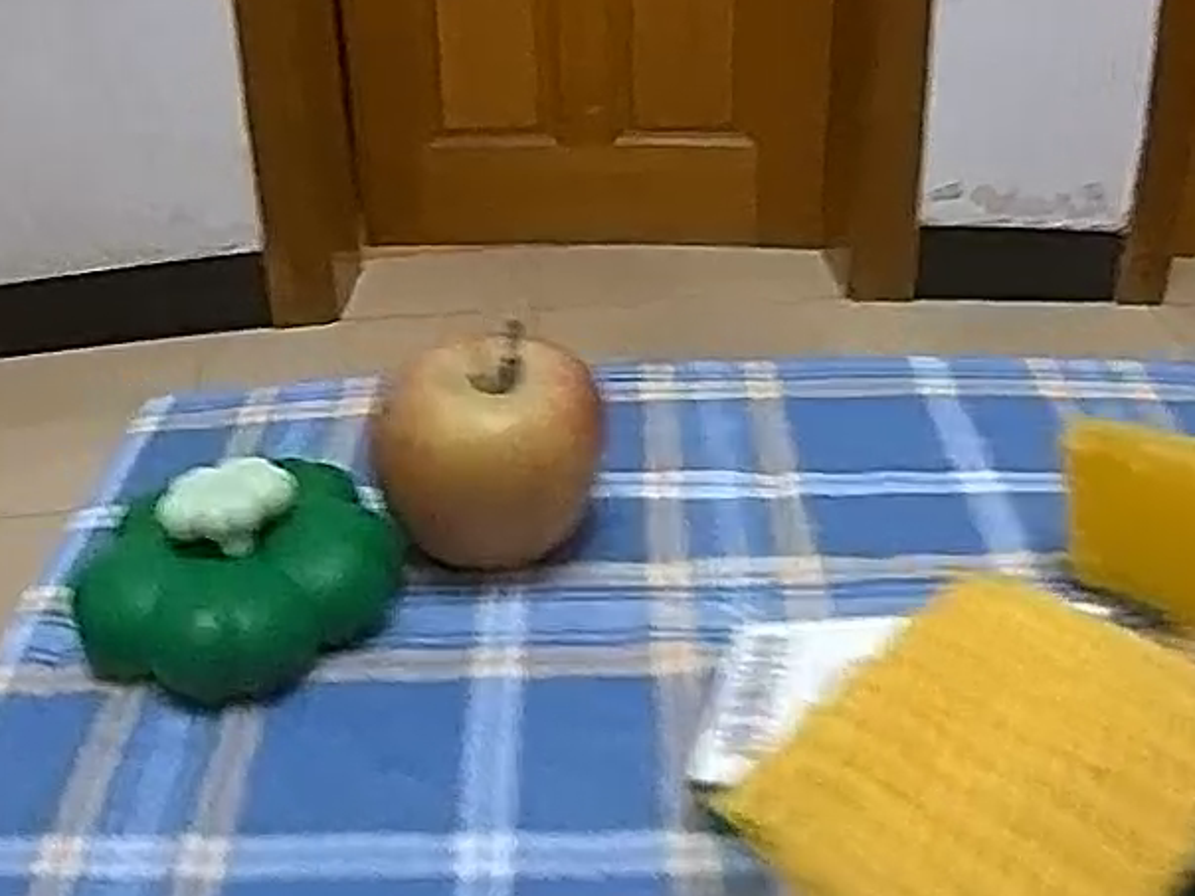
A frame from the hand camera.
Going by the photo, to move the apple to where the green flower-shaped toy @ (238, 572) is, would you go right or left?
left
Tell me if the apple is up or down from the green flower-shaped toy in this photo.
up
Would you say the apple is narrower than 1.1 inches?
no
